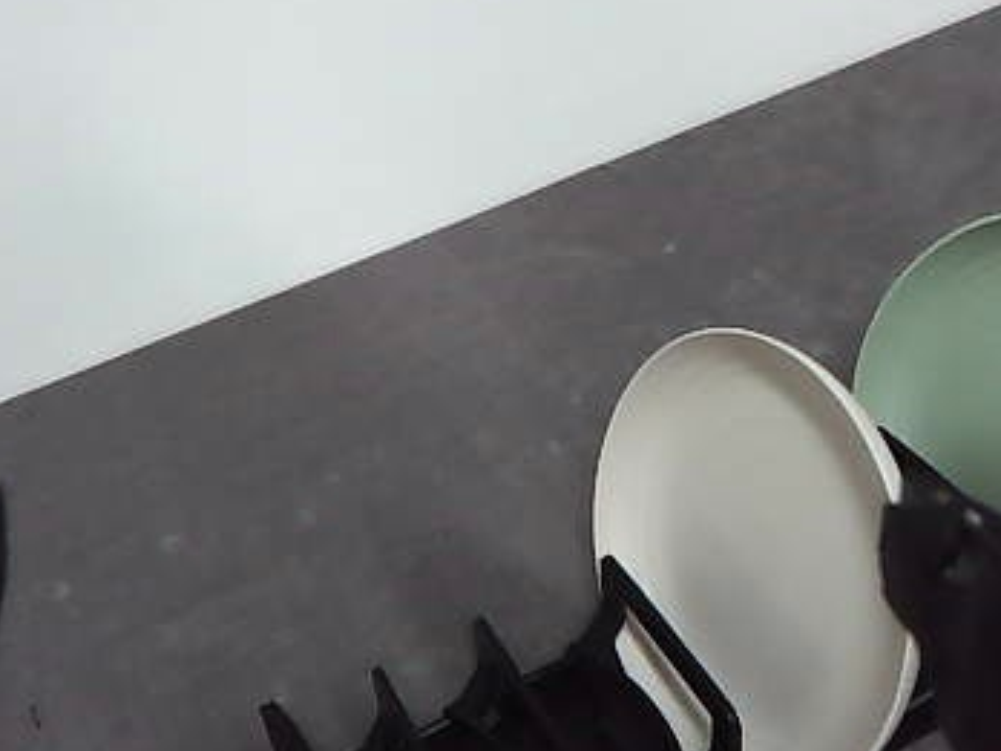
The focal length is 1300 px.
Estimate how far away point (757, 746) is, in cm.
56.0
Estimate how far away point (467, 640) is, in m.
0.68
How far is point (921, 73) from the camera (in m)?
1.06
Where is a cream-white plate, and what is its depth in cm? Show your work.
Location: (749, 479)
Edge pixels: (657, 353), (884, 744)
Size in pixels = sqrt((884 - 657)^2 + (744 - 353)^2) = 452 px
True size ≈ 19.2 cm
Depth = focal length * true size / size in pixels = 1300 * 19.2 / 452 = 55.2 cm
